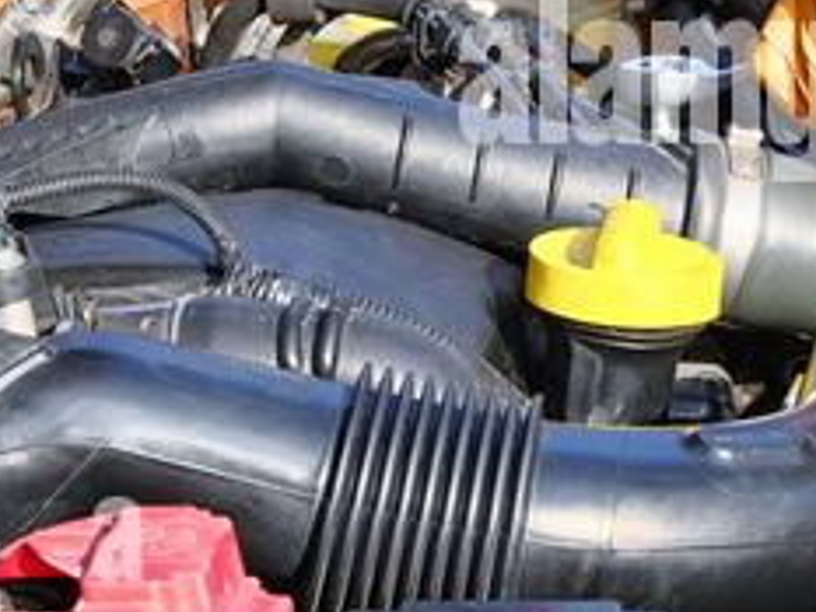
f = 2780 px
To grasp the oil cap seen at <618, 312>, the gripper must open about 6.4 cm.
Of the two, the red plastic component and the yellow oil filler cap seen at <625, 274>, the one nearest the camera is the red plastic component.
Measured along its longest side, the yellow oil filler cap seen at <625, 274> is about 7.1 cm.
